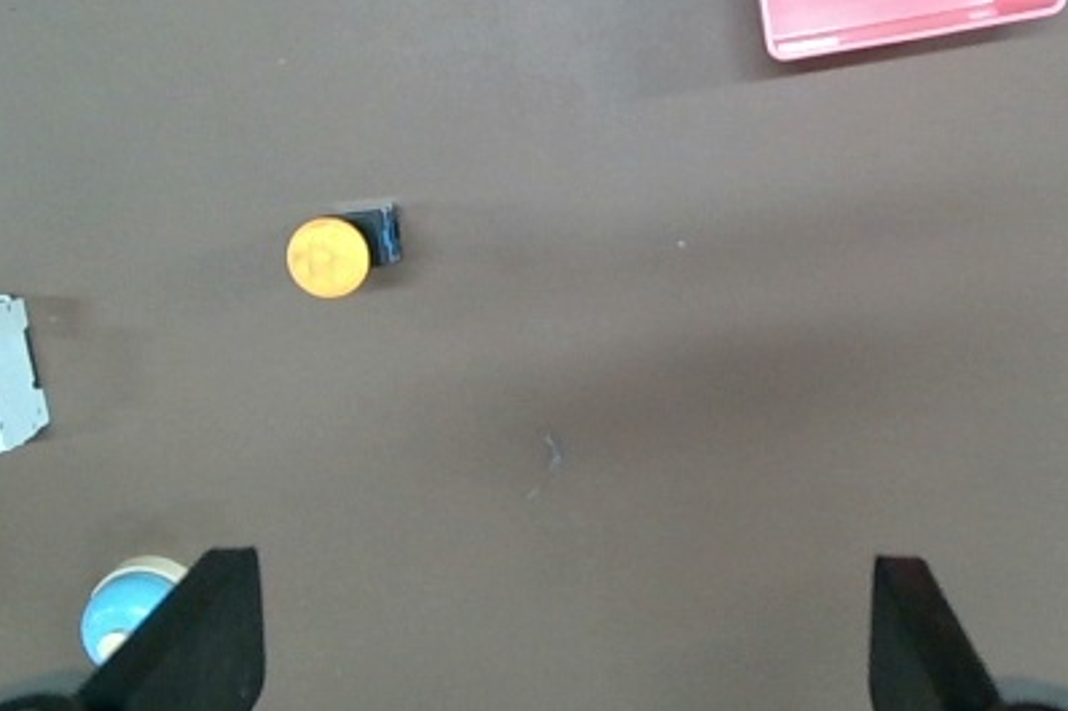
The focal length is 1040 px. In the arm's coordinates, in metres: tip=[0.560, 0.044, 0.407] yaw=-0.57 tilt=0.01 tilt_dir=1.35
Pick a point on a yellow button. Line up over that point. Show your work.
Yellow button: at (326, 253)
Where the gripper would land: (622, 237)
Offset right in the image ≈ -0.139 m
Offset up in the image ≈ 0.005 m
Image right, in the arm's axes = (cos(yaw), sin(yaw)) = (cos(-0.57), sin(-0.57)) = (0.842, -0.540)
Image up, in the arm's axes = (-sin(yaw), cos(yaw)) = (0.540, 0.842)
Move = offset right × image right + offset up × image up = -0.139 × (0.842, -0.540) + 0.005 × (0.540, 0.842) = (-0.114, 0.079) m
Goal = tip + move = (0.560, 0.044) + (-0.114, 0.079) = (0.446, 0.123) m
Distance to move = √((-0.114)² + 0.079²) = 0.139 m
Lined up before the move (within 0.02 m)? 0.139 ≥ 0.02, so no
